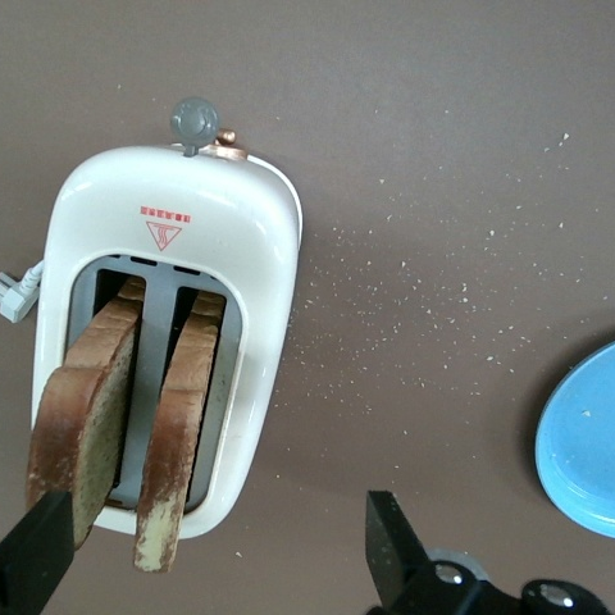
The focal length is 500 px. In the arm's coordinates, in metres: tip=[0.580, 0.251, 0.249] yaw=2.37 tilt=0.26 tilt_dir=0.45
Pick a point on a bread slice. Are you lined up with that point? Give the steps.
Bread slice: at (176, 429)
Where the gripper would land: (248, 374)
Gap right in the image: about -0.023 m
Gap up in the image: about 0.006 m, after correcting for the viewing angle (in raw pixels, the point is below the landing spot)
Image right, in the arm's axes = (cos(yaw), sin(yaw)) = (cos(2.37), sin(2.37)) = (-0.717, 0.697)
Image up, in the arm's axes = (-sin(yaw), cos(yaw)) = (-0.697, -0.717)
Move = gap right * image right + gap up * image up = -0.023 * (-0.717, 0.697) + 0.006 * (-0.697, -0.717) = (0.012, -0.020) m
Goal = tip + move = (0.580, 0.251) + (0.012, -0.020) = (0.592, 0.231) m
Distance to move = sqrt(0.012^2 + (-0.020)^2) = 0.023 m
Lined up (within 0.02 m)? 0.023 >= 0.02, so no
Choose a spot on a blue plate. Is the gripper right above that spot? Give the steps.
Blue plate: at (597, 436)
Where the gripper would land: (248, 374)
Gap right in the image: about 0.280 m
Gap up in the image: about -0.129 m
Image right, in the arm's axes = (cos(yaw), sin(yaw)) = (cos(2.37), sin(2.37)) = (-0.717, 0.697)
Image up, in the arm's axes = (-sin(yaw), cos(yaw)) = (-0.697, -0.717)
Move = gap right * image right + gap up * image up = 0.280 * (-0.717, 0.697) + (-0.129) * (-0.697, -0.717) = (-0.111, 0.288) m
Goal = tip + move = (0.580, 0.251) + (-0.111, 0.288) = (0.469, 0.539) m
Distance to move = sqrt((-0.111)^2 + 0.288^2) = 0.309 m
Lined up (within 0.02 m)? 0.309 >= 0.02, so no
